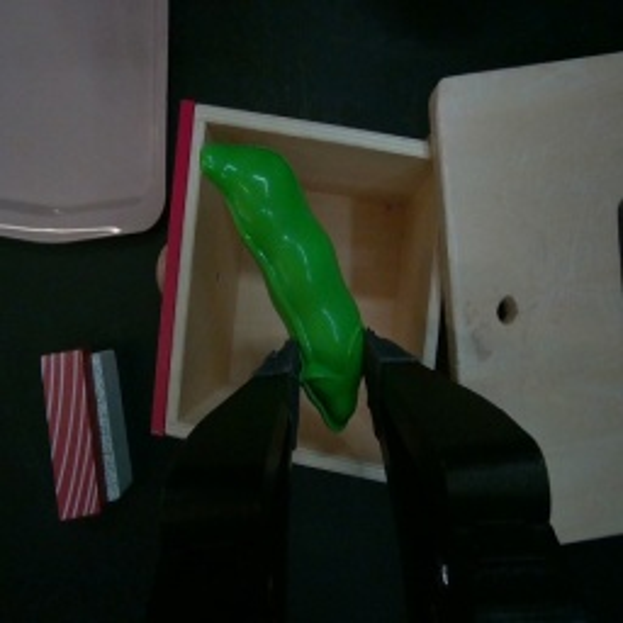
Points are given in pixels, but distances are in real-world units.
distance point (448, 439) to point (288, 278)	6.4 cm
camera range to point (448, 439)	7.8 cm
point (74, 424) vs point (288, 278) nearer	point (288, 278)
